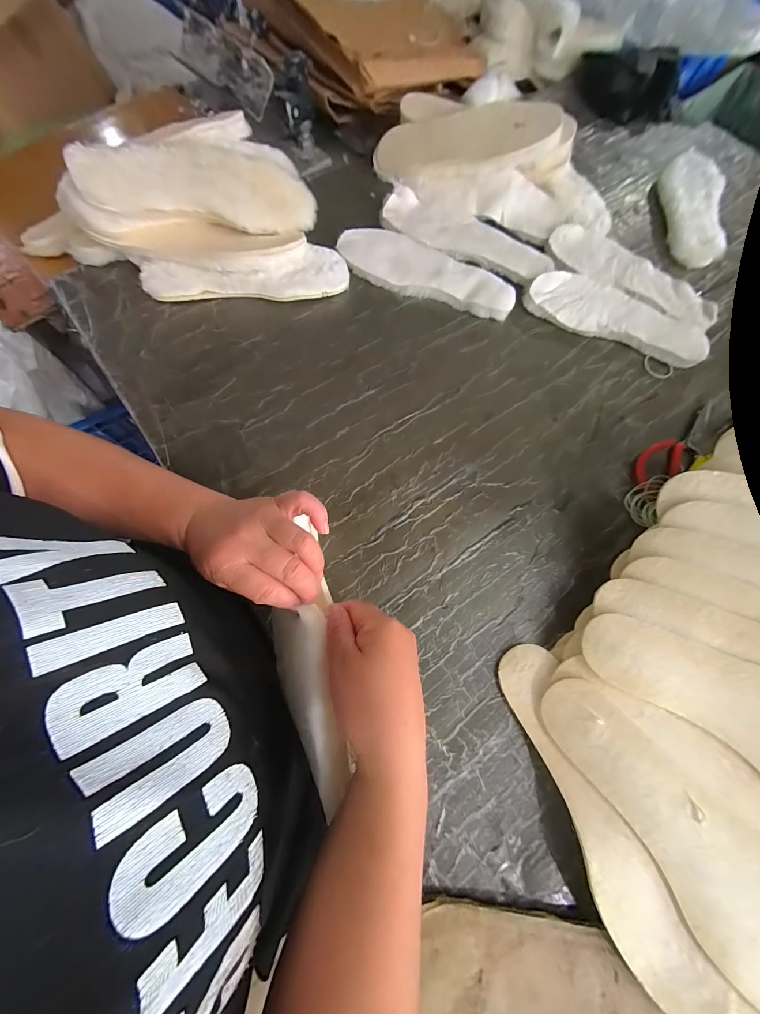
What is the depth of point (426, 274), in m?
0.486
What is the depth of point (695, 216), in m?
0.566
